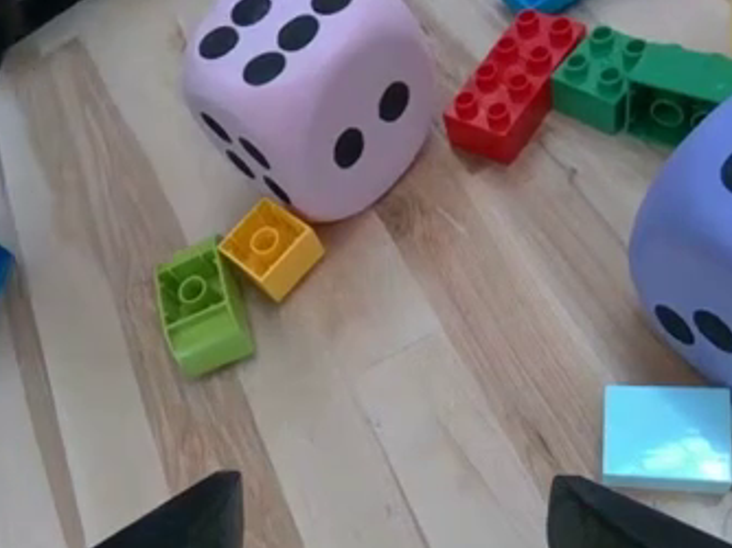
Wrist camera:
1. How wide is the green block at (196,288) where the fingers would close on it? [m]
0.036 m
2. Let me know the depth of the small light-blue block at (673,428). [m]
0.231 m
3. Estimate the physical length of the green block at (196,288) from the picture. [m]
0.055 m
